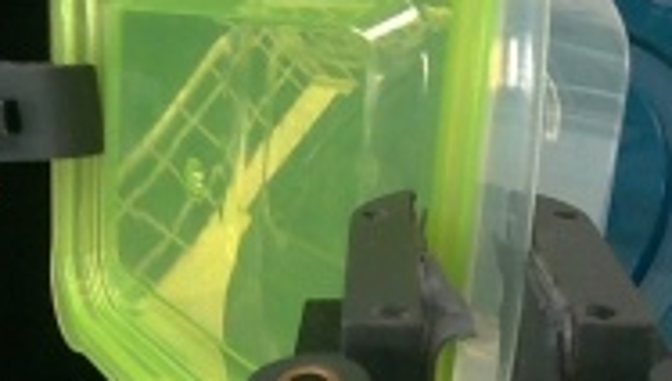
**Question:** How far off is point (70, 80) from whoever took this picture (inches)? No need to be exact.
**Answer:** 8 in

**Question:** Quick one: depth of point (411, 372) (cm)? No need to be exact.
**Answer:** 7 cm

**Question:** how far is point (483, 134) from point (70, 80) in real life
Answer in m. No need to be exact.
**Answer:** 0.14 m

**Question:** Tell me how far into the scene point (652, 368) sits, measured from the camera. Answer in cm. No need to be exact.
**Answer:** 7 cm

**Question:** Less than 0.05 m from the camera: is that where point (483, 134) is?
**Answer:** no

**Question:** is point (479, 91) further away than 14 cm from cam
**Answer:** no

